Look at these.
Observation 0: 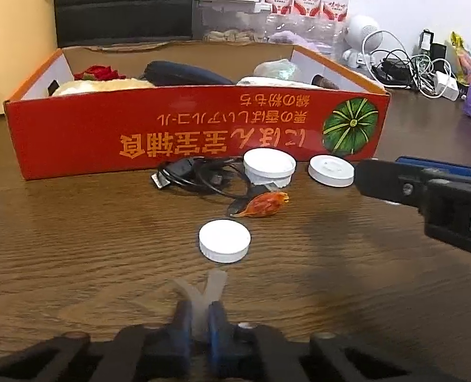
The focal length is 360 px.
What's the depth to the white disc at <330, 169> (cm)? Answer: 29.4
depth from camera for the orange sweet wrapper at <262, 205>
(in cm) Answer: 23.6
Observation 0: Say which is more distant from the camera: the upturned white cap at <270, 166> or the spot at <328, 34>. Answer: spot at <328, 34>
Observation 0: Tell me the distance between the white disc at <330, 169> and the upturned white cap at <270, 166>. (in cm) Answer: 5.8
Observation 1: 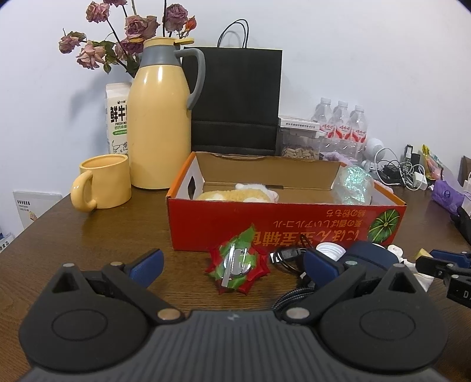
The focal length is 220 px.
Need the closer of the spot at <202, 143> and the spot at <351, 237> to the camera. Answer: spot at <351, 237>
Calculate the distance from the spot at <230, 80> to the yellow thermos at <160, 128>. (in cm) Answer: 23.1
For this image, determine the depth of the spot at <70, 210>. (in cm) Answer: 31.7
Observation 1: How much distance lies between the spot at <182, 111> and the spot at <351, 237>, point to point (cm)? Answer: 36.0
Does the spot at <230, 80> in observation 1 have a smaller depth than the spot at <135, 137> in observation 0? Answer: No.
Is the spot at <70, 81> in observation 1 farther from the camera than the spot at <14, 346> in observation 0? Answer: Yes.
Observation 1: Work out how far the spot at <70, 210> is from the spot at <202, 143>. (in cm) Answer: 35.1
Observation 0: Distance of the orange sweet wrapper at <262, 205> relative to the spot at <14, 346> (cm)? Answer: 17.3
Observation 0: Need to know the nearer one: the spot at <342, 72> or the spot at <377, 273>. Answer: spot at <377, 273>
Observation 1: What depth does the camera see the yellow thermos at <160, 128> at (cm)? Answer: 38.0
